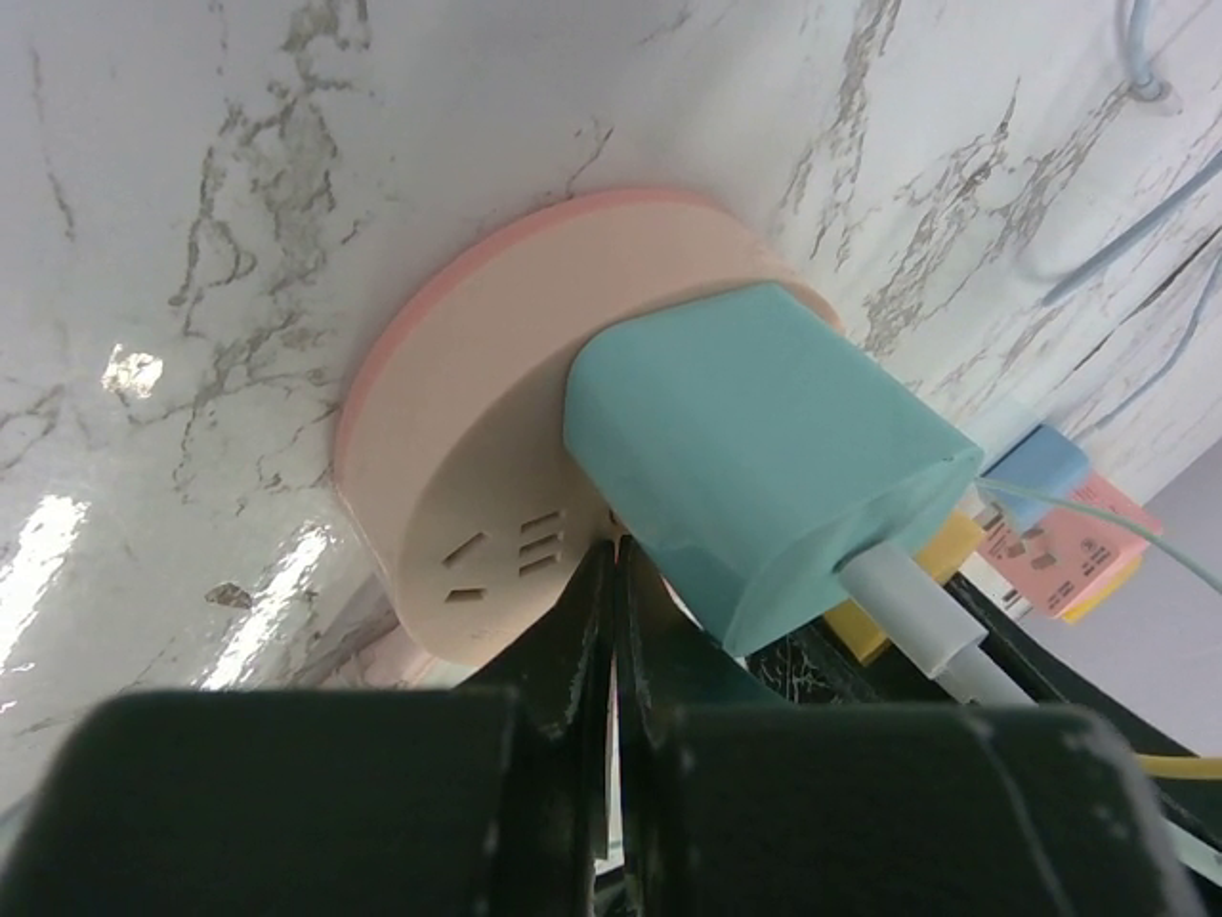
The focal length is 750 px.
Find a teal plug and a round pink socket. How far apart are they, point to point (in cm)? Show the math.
Teal plug: at (764, 461), depth ≈ 9.5 cm
Round pink socket: at (461, 461), depth ≈ 11.4 cm
Offset across the image ≈ 4.2 cm
Depth offset = 11.4 − 9.5 = 1.9 cm
Distance = √(offset across the image² + depth offset²) = √(4.2² + 1.9²) = 4.6 cm
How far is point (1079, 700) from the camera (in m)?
0.140
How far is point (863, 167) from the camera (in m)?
0.158
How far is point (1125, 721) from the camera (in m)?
0.142
